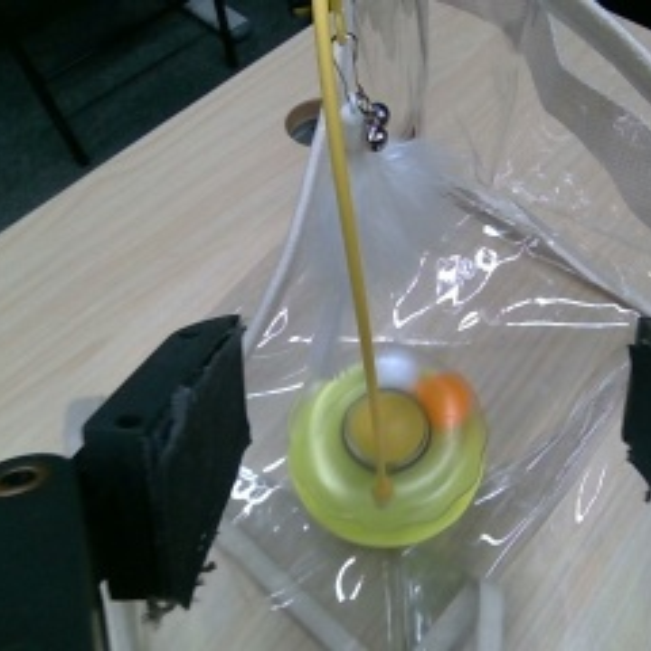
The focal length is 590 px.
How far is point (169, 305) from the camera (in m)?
0.35
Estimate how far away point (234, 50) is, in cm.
140.0
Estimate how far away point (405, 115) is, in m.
0.35
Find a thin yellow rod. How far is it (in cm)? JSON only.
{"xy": [383, 484], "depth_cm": 24.1}
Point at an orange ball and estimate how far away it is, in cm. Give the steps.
Location: (443, 389)
Opposite edges: (434, 374), (460, 425)
Span in pixels = sqrt((460 - 434)^2 + (425 - 374)^2) = 57 px
True span: about 2.5 cm
Distance = focal length * true span / span in pixels = 590 * 2.5 / 57 = 25.9 cm
